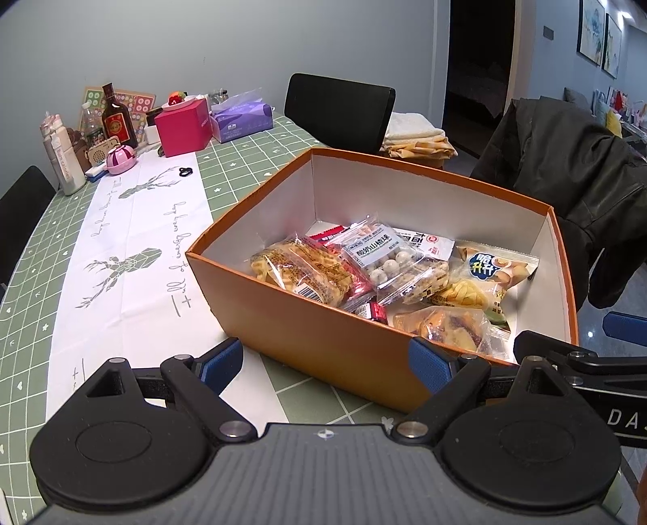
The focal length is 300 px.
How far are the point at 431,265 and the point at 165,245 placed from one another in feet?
1.20

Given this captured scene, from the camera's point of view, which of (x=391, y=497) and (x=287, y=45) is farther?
(x=287, y=45)

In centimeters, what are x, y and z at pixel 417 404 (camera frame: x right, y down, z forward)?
(7.0, 10.3, 20.6)

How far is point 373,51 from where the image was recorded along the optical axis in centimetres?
95.6

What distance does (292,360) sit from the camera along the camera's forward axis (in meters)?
0.25

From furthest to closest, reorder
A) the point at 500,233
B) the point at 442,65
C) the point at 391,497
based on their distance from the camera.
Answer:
the point at 442,65 → the point at 500,233 → the point at 391,497

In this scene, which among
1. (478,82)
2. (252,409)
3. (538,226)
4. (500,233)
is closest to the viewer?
(252,409)

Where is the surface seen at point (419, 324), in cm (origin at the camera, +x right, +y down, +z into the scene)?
(7.5, 4.4, 22.9)

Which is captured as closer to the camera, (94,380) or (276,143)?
(94,380)

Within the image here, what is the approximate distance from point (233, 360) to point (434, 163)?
3.445ft

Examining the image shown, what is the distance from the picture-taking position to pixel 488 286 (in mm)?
261

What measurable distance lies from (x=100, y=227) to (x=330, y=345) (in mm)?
532

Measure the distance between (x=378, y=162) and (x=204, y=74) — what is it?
82.6 centimetres

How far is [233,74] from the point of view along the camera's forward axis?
82.4 centimetres

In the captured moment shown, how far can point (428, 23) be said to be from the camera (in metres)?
0.93

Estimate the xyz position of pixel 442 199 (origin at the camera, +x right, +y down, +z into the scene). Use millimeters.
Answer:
(130, -78, 312)

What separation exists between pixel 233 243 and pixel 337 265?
0.10 metres

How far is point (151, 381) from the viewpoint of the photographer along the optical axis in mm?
84

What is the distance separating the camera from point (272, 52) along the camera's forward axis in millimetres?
824

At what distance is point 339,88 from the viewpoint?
0.68m

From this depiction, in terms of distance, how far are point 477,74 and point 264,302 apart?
9.530 feet

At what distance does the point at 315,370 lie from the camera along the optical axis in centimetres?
24.1

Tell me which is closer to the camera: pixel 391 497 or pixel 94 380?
pixel 391 497
